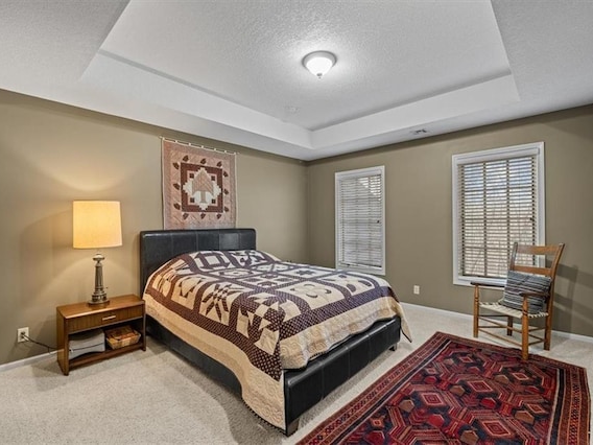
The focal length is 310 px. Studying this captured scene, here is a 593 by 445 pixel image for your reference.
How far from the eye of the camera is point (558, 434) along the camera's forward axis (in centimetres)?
188

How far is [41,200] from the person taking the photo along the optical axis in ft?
9.40

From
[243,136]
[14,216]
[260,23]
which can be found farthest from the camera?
[243,136]

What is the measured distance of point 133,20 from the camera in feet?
7.20

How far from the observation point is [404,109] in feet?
12.8

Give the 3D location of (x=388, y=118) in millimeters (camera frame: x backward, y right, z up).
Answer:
(-4037, 1189, 1340)

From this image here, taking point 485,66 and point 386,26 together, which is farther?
point 485,66

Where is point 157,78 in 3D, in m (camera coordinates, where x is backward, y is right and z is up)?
(-3.05, -1.38, 1.42)

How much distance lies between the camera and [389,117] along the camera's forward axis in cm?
403

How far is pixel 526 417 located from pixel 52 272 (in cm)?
399

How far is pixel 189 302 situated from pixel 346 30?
2524mm

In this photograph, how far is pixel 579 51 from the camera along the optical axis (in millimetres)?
2215

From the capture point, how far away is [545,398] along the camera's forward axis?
223 cm

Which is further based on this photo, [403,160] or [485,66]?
[403,160]

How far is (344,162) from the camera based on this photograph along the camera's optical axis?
17.3 ft

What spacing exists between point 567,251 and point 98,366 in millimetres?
4734

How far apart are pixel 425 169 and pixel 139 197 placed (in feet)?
12.1

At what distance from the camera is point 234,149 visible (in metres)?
4.57

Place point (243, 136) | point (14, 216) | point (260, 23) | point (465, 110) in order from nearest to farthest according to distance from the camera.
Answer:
point (260, 23)
point (14, 216)
point (465, 110)
point (243, 136)

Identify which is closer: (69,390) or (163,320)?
(69,390)

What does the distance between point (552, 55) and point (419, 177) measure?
7.19 ft

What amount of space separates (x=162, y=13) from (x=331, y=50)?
1320 mm

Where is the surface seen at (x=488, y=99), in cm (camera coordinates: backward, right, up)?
(-327, 199, 128)
